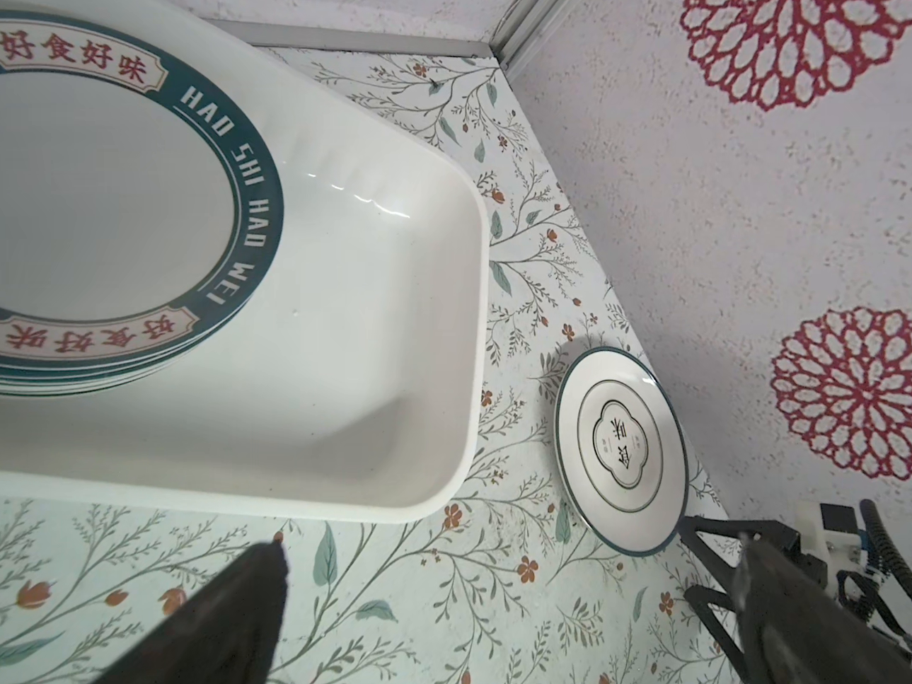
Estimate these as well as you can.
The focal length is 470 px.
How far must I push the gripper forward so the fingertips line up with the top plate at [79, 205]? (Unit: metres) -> Approximately 0.168 metres
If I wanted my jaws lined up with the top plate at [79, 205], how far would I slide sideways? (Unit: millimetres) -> 217 millimetres left
